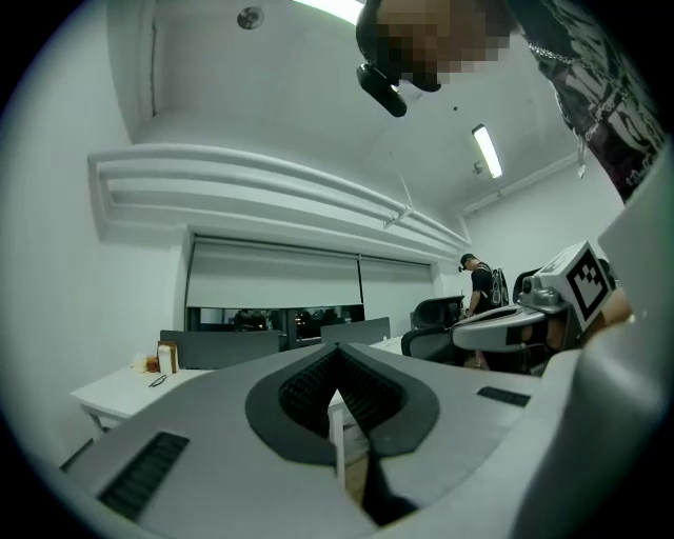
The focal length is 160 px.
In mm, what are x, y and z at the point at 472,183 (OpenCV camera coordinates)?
(2785, -1734, 2397)

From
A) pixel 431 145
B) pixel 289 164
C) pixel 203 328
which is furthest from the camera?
pixel 431 145

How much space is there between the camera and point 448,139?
65.16 inches

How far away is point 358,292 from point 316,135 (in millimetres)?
2049

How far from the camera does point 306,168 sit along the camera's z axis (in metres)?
0.95

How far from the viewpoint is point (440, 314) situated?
28.73 inches

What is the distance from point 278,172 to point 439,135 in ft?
7.76

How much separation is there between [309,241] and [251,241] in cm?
54.1

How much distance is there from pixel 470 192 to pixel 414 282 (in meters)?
2.49

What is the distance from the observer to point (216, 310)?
1190 millimetres

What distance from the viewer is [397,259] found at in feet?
7.62

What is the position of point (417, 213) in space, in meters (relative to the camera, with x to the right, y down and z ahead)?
(0.886, -0.601, 1.544)

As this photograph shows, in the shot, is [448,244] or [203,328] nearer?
[203,328]

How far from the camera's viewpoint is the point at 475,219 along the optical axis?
101.48 inches

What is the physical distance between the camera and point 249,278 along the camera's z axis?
1.29 meters

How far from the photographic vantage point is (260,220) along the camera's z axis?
4.173 feet

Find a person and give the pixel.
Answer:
(480, 284)

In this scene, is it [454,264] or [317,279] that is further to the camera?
[454,264]
